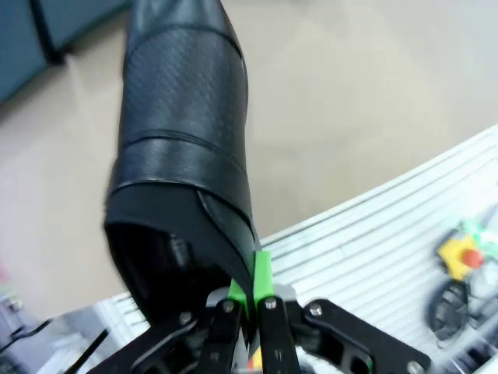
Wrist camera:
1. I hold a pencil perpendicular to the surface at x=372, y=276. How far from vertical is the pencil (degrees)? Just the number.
0
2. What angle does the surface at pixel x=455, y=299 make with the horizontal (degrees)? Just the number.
9
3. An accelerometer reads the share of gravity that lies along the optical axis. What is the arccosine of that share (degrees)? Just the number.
5
